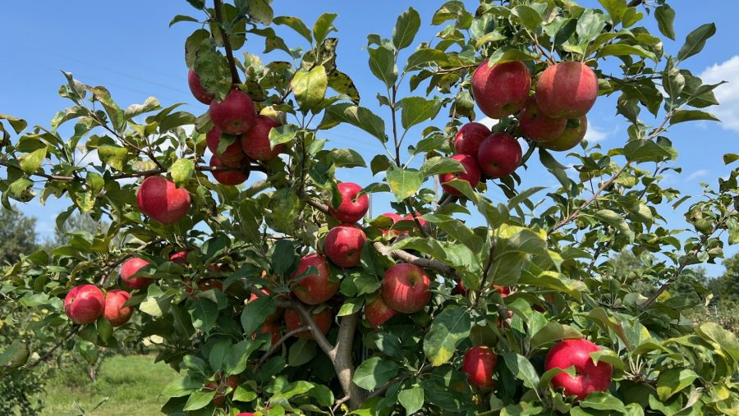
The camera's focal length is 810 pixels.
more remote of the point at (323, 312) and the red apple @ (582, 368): the point at (323, 312)
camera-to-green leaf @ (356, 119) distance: 98.8 centimeters
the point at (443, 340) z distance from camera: 88.6 centimeters
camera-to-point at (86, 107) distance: 106.6 centimeters
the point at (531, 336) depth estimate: 92.9 centimeters
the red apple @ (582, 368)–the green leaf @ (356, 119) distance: 39.2 centimeters
